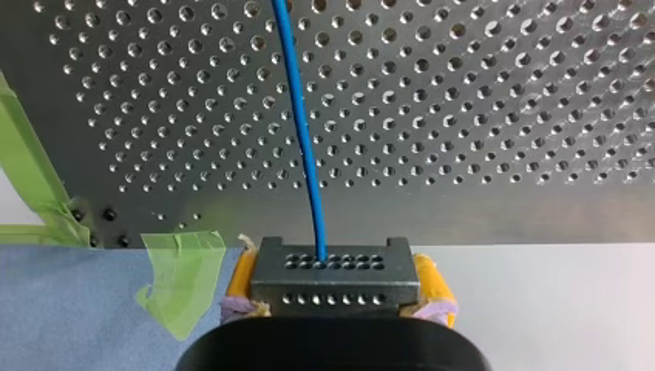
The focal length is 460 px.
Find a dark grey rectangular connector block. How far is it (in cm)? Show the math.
Location: (360, 283)
Edges: (254, 276), (416, 278)
Span in the image = √((416 - 254)² + (278 - 276)²) = 162 px
Physical span ≈ 3.9 cm
Distance from the camera = focal length · physical span / span in the image = 460 · 3.9 / 162 = 11.1 cm
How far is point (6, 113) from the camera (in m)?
0.333
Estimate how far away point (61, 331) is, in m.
0.525
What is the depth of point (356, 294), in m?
0.112
